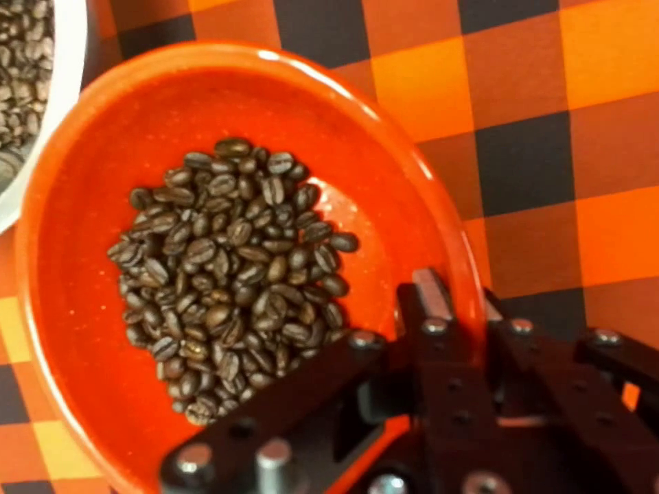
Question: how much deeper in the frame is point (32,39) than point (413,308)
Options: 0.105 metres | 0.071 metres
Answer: 0.105 metres

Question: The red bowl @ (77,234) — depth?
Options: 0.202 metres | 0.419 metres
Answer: 0.202 metres

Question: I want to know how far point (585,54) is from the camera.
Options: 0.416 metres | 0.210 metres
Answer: 0.210 metres

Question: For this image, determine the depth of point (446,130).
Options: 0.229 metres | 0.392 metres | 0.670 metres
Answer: 0.229 metres

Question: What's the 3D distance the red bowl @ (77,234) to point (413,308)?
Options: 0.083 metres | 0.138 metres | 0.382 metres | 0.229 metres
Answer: 0.138 metres

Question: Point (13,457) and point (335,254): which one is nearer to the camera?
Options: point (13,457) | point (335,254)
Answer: point (335,254)

